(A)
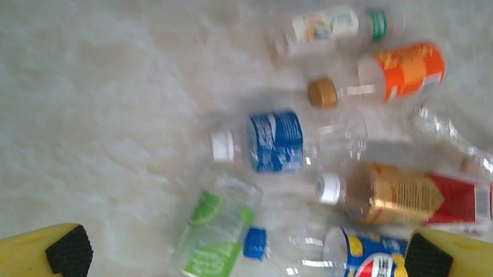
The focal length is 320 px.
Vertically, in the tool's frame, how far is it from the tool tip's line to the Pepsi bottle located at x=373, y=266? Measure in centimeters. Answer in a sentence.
Move 18.5 centimetres down.
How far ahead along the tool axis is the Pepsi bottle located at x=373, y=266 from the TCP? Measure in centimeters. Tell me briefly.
Estimated 14.8 centimetres.
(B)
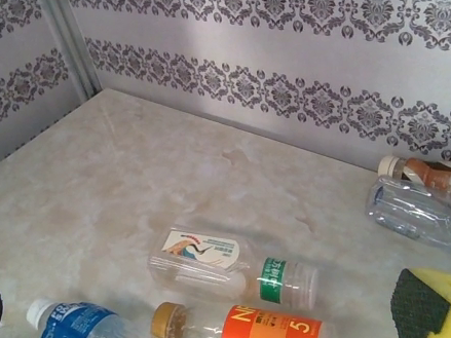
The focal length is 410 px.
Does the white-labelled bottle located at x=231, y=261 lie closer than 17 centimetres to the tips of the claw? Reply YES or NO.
NO
